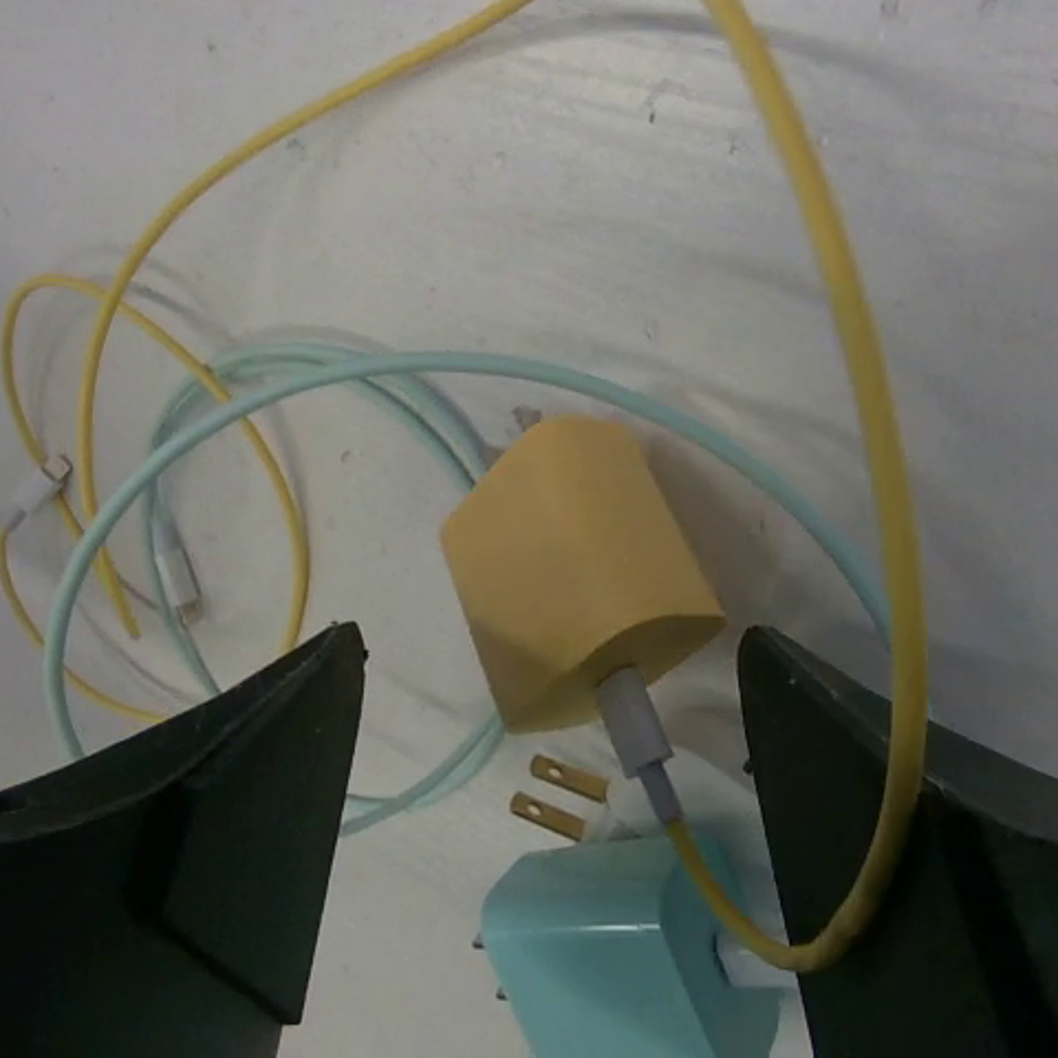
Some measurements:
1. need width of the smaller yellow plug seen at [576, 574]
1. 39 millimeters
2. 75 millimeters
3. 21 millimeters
1.
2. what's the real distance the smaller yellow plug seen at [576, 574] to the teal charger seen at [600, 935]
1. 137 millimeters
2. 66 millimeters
2.
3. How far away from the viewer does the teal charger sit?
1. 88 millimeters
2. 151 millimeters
2.
